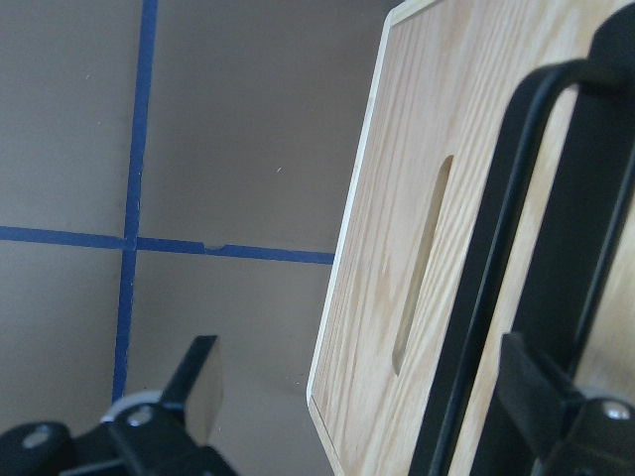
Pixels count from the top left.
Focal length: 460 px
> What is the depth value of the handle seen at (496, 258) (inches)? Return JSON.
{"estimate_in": 5.4}
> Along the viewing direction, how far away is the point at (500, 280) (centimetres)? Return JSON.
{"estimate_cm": 14.0}
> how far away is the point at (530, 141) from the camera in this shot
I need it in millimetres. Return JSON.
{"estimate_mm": 129}
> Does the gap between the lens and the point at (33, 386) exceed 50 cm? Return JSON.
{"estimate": false}
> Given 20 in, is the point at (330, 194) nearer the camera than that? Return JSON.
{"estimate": true}
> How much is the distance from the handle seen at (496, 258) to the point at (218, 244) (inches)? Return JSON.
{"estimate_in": 10.7}
